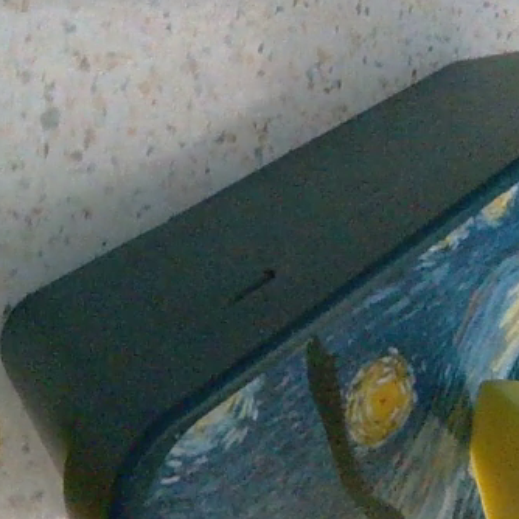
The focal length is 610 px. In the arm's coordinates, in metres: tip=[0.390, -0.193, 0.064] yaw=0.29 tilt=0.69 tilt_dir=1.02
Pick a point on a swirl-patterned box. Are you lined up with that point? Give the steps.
Swirl-patterned box: at (376, 288)
Where the gripper would land if lowered vertically: (228, 413)
Offset right in the image ~ 0.009 m
Offset up in the image ~ 0.022 m
Image right, in the arm's axes = (cos(yaw), sin(yaw)) = (cos(0.29), sin(0.29)) = (0.958, 0.286)
Image up, in the arm's axes = (-sin(yaw), cos(yaw)) = (-0.286, 0.958)
Move = offset right * image right + offset up * image up = 0.009 * (0.958, 0.286) + 0.022 * (-0.286, 0.958) = (0.002, 0.024) m
Target = tip + move = (0.390, -0.193) + (0.002, 0.024) = (0.392, -0.169) m
Distance to move = sqrt(0.002**2 + 0.024**2) = 0.024 m
Lined up (within 0.02 m)? 0.024 >= 0.02, so no
